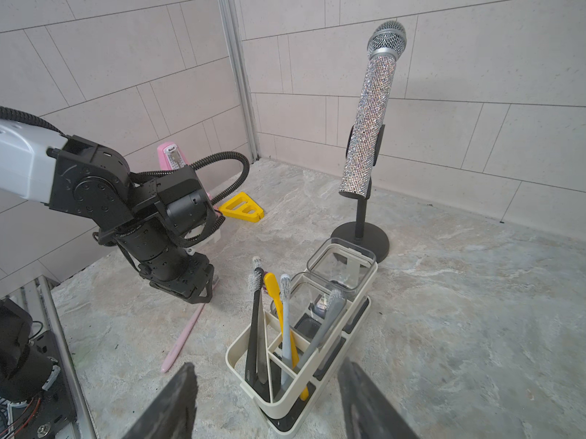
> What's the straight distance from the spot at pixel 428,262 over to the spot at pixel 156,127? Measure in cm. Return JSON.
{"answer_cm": 73.1}
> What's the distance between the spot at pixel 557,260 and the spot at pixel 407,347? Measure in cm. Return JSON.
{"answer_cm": 31.0}
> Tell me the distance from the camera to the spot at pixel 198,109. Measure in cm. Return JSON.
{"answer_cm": 74.2}
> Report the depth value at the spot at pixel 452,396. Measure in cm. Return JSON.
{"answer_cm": 31.6}
